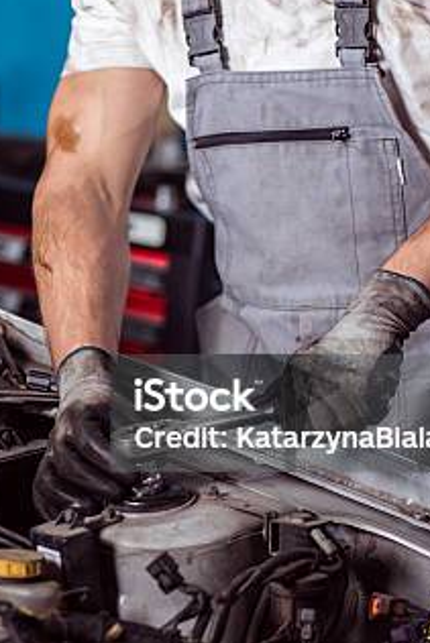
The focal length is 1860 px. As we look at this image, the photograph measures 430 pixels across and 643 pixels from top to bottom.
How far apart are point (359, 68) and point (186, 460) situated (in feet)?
2.11

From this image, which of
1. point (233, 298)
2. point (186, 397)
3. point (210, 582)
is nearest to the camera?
point (210, 582)

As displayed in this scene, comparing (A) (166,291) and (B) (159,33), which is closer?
(B) (159,33)

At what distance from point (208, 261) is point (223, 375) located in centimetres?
141

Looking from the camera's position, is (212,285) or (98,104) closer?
(98,104)

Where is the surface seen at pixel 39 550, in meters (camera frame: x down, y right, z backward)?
(0.23, -0.18, -1.93)

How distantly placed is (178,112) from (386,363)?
0.68 m

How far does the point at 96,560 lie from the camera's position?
1.91 meters

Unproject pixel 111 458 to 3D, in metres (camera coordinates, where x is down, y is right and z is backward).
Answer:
(0.15, -0.11, -2.05)

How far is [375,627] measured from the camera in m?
2.04

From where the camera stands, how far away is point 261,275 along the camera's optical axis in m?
2.66

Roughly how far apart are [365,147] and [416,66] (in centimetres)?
13

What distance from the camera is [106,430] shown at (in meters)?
2.13

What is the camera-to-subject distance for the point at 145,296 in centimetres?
419

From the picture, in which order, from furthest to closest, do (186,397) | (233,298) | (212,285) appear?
(212,285)
(233,298)
(186,397)

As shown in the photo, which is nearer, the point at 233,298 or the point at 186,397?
the point at 186,397

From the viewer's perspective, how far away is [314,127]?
2.52 metres

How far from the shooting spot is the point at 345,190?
2538mm

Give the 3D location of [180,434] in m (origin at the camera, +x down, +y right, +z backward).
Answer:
(0.13, -0.04, -2.16)

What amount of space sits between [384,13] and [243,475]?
701 mm

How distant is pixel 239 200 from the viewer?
2.62m

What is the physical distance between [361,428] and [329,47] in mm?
604

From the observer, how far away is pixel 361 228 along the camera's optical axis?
2.55 meters
